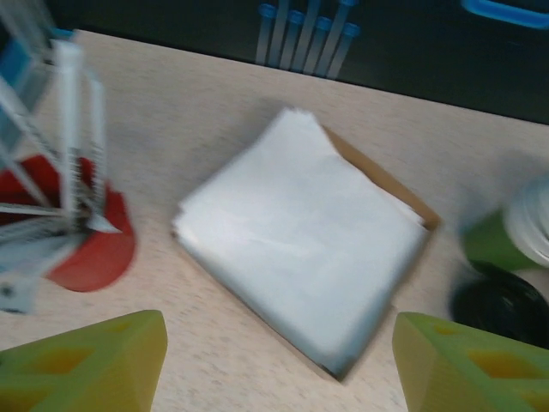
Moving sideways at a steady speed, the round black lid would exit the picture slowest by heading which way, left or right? Left.
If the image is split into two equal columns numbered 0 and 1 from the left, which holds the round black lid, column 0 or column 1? Column 1.
